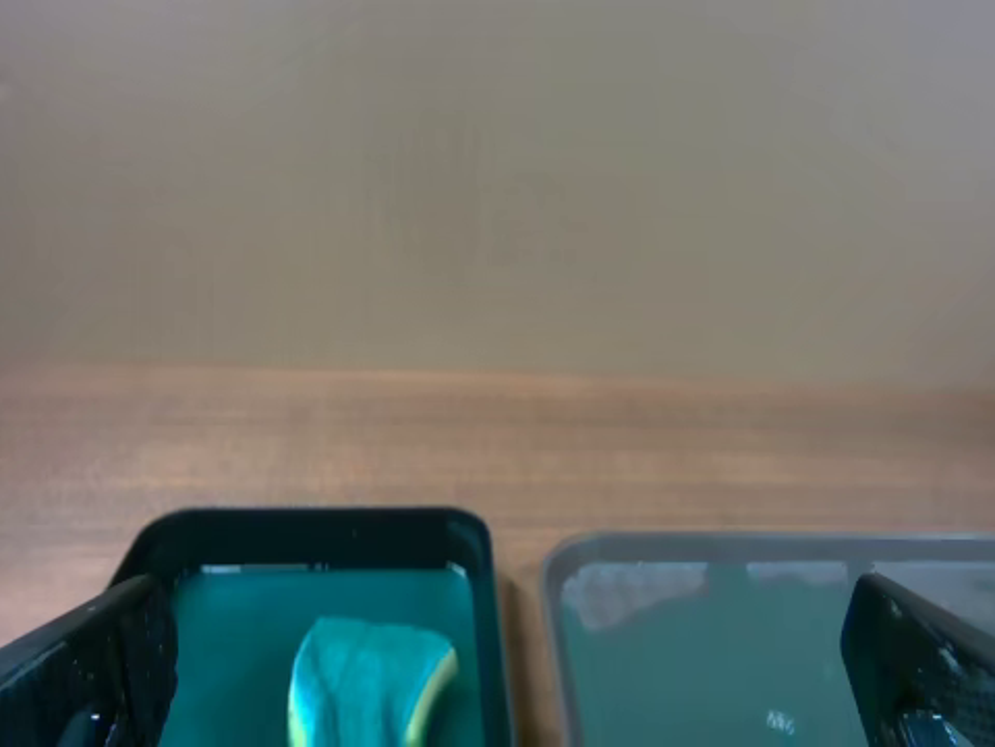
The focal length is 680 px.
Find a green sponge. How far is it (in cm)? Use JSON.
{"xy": [374, 671], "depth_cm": 29.1}
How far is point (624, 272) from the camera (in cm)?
61.2
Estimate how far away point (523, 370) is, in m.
0.647
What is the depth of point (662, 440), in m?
0.557
